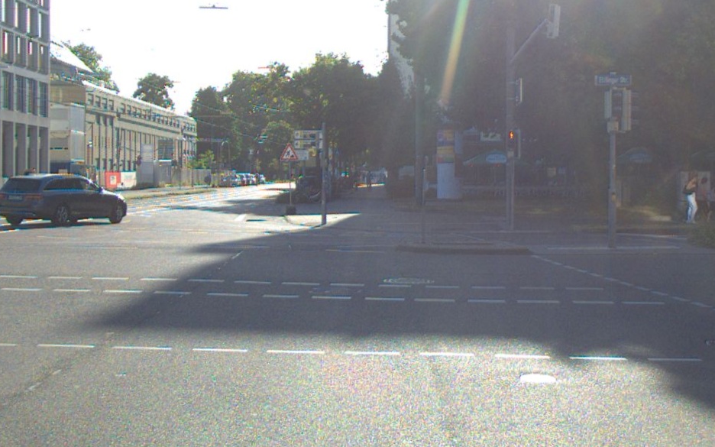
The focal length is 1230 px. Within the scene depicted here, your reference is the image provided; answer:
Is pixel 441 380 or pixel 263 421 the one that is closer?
pixel 263 421

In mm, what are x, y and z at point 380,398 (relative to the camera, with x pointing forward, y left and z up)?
(9044, -165, -1215)

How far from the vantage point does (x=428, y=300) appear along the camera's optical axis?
53.3ft

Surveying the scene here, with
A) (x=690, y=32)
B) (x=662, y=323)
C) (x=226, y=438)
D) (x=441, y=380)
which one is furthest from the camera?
(x=690, y=32)

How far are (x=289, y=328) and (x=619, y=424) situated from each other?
5.43 metres

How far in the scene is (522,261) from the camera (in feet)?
73.2

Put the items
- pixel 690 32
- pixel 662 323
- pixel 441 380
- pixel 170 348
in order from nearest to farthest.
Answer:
1. pixel 441 380
2. pixel 170 348
3. pixel 662 323
4. pixel 690 32

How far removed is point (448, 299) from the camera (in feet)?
53.9

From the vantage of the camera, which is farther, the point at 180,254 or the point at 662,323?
the point at 180,254

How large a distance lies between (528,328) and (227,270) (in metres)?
8.09

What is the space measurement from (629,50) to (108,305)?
3053 cm

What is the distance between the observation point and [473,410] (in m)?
8.62

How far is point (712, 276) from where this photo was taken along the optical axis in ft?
64.4

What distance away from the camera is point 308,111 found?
257ft

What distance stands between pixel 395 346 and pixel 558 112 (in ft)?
118

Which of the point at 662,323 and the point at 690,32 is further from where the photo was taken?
the point at 690,32

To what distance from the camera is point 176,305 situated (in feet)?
49.2

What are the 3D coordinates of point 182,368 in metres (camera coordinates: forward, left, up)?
(10.28, 1.43, -1.14)

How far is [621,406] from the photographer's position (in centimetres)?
884

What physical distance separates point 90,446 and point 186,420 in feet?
2.91

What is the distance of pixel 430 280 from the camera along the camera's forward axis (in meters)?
18.9

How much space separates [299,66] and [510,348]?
6768 centimetres

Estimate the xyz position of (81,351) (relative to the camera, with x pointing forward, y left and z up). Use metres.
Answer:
(11.21, 2.47, -1.09)
